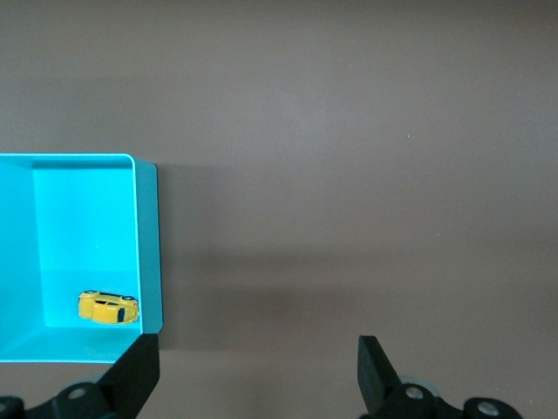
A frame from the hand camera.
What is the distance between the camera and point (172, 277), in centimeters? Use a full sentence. From the lens, point (172, 277) is about 61.1 centimeters away.
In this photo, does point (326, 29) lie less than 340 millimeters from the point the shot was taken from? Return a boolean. false
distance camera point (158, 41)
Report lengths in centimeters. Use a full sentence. In camera coordinates, point (158, 41) has a depth of 56.5 centimeters.
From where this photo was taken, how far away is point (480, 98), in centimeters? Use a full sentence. Point (480, 98) sits 56.0 centimeters from the camera.
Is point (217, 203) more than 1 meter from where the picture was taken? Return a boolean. false
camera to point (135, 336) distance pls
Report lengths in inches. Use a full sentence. The range from the camera to point (135, 336) is 23.1 inches.
